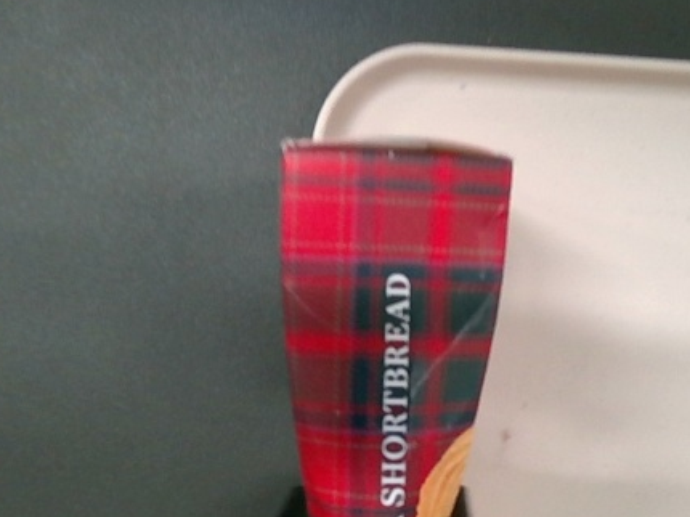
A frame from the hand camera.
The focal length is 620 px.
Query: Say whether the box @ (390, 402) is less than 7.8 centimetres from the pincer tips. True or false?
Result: true
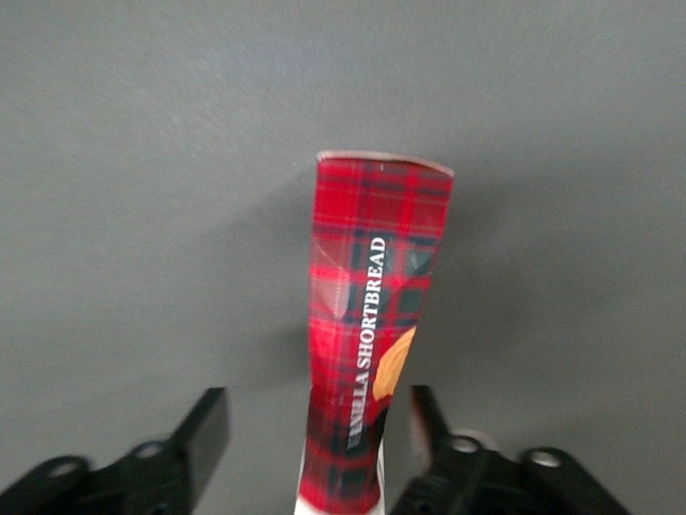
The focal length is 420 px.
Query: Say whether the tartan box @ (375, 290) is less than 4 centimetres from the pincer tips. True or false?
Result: false
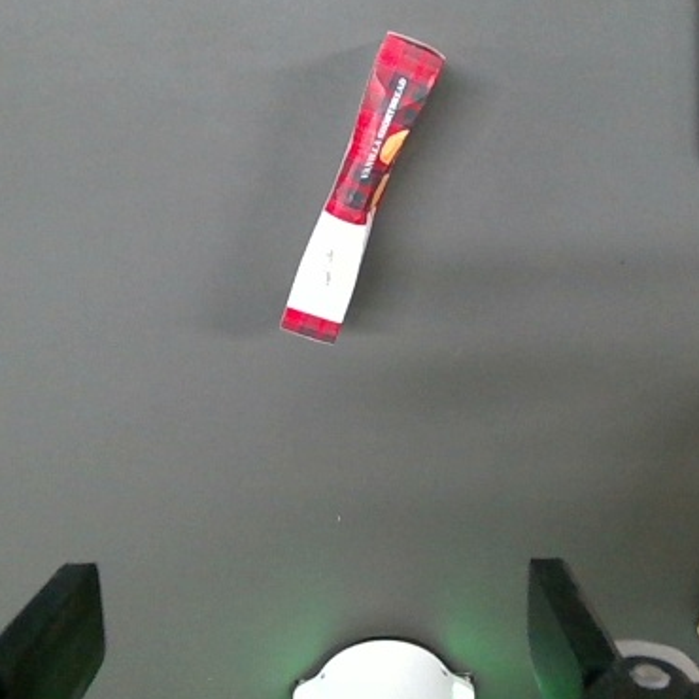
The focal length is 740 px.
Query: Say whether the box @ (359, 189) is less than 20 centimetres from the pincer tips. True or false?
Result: false
